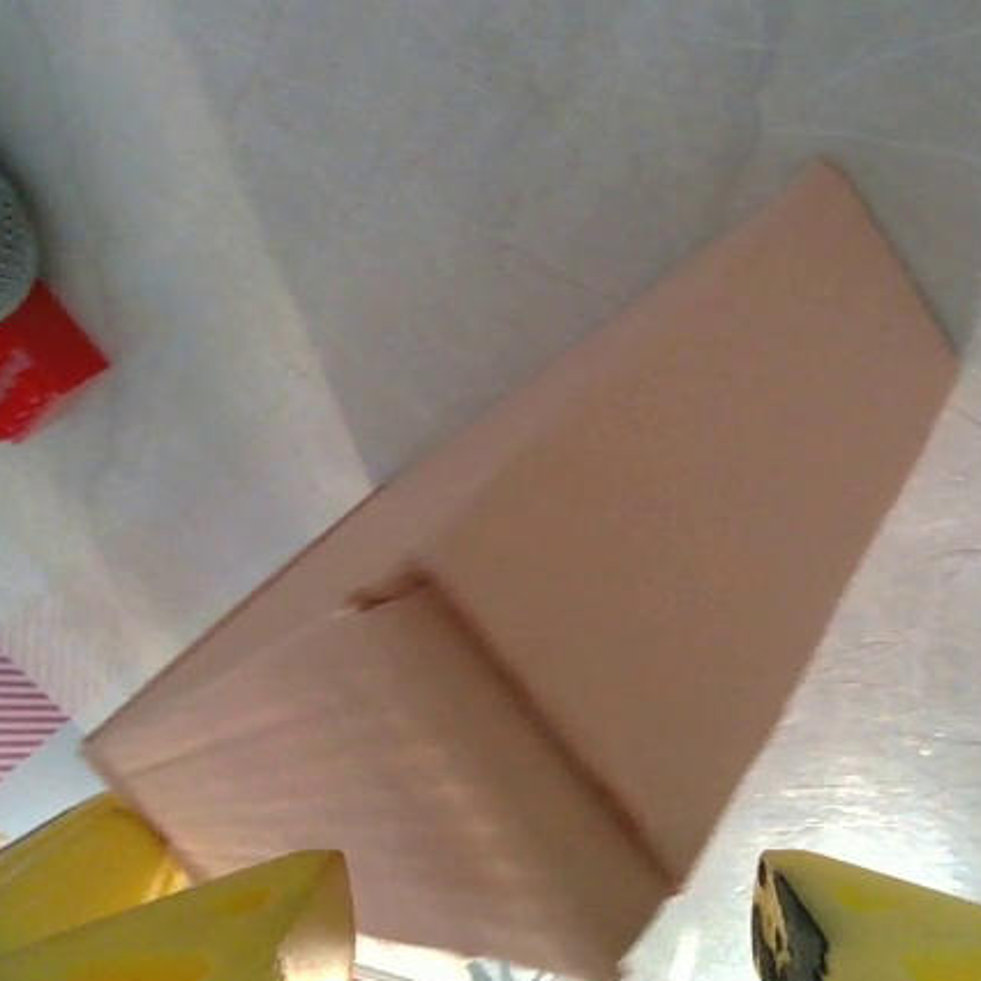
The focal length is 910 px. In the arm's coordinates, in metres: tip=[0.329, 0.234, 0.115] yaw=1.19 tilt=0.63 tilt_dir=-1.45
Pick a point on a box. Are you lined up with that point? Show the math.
Box: pixel (571, 626)
Going straight down, the gripper lands at: (866, 412)
Offset right in the image ≈ -0.004 m
Offset up in the image ≈ 0.029 m (measured in the arm's xy plane; from this camera angle, the point appears below the landing spot)
Image right, in the arm's axes = (cos(yaw), sin(yaw)) = (cos(1.19), sin(1.19)) = (0.372, 0.928)
Image up, in the arm's axes = (-sin(yaw), cos(yaw)) = (-0.928, 0.372)
Move = offset right × image right + offset up × image up = -0.004 × (0.372, 0.928) + 0.029 × (-0.928, 0.372) = (-0.028, 0.007) m
Target = tip + move = (0.329, 0.234) + (-0.028, 0.007) = (0.301, 0.241) m
Length of the move = √((-0.028)² + 0.007²) = 0.029 m
Lined up (within 0.02 m)? 0.029 ≥ 0.02, so no
